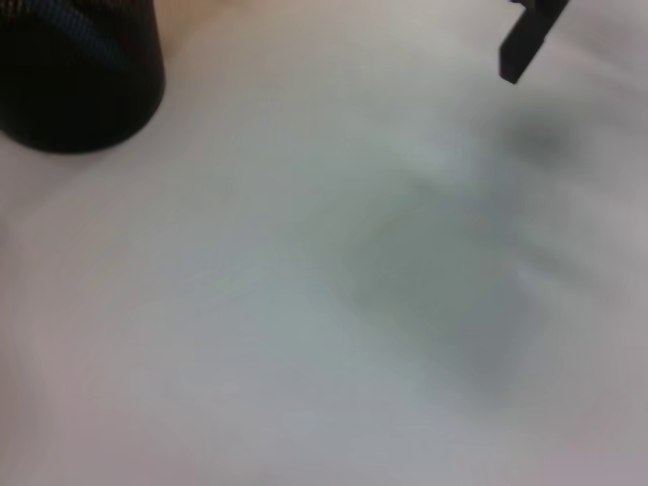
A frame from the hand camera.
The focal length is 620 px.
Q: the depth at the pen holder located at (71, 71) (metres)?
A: 0.230
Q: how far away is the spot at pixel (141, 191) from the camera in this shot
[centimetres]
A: 26.8
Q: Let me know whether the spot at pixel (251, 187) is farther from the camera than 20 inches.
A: nope
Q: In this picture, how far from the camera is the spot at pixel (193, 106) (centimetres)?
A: 29.0
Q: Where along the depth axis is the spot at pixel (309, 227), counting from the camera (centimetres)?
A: 27.1
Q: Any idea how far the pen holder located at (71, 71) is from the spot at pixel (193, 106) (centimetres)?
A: 6.8
